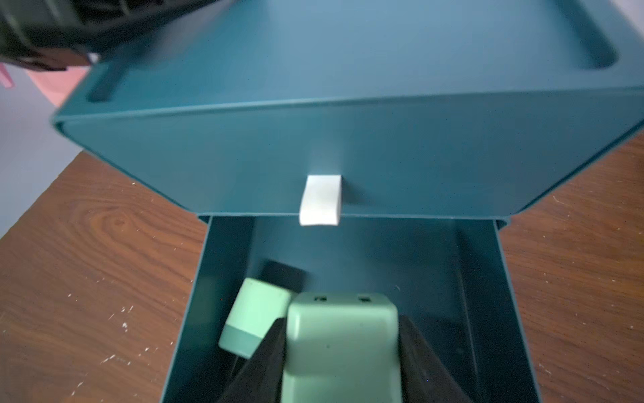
the white tab handle at (320, 200), width
Give it in centimetres.
Answer: My estimate is 1.5 centimeters.
How far back from the lens is the mint green plug at (341, 334)? Give it in centimetres.
Answer: Approximately 7.8 centimeters.
depth of the white tab handle at (320, 200)
Give it in centimetres.
Answer: Its depth is about 8.5 centimeters.
